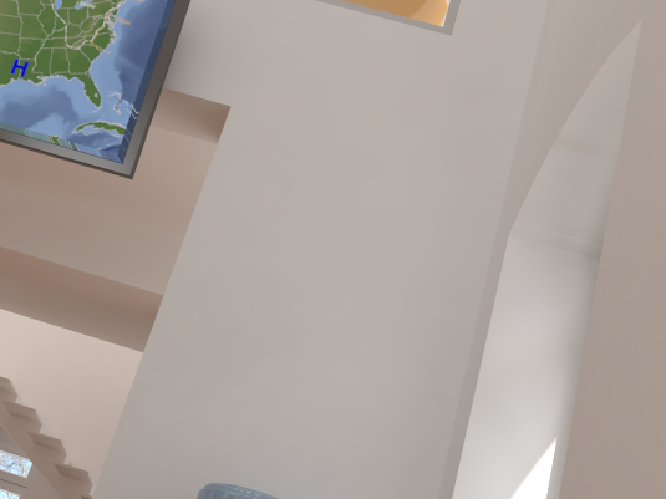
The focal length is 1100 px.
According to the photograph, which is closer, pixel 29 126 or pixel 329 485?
pixel 329 485

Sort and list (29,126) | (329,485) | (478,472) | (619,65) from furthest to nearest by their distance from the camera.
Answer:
(29,126) > (329,485) > (478,472) > (619,65)

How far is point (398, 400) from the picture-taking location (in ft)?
13.1

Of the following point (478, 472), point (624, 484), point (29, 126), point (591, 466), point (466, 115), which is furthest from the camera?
point (466, 115)

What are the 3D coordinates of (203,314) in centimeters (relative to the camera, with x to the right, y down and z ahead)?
(-47, 24, 402)

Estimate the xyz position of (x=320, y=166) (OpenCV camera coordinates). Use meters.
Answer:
(-0.05, -0.33, 4.31)

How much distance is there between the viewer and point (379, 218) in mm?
4249

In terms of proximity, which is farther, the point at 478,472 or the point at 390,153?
the point at 390,153

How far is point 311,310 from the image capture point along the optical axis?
13.4ft

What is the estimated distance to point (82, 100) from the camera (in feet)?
13.7

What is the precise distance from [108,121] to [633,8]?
6.80 ft

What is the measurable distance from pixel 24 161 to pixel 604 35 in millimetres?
4112

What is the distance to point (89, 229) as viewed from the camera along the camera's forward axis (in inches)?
265

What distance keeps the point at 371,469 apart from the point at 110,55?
184 cm

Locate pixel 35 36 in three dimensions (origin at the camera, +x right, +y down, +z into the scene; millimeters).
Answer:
(-1166, -835, 4212)

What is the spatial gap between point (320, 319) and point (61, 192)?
3.11 meters

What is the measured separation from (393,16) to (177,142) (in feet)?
5.03

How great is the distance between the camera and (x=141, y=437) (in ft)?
12.5

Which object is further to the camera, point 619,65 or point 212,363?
point 212,363

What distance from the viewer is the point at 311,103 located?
14.5 ft

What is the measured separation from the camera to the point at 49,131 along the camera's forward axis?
4.16 metres

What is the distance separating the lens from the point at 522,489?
11.8 ft

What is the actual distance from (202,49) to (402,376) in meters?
1.56
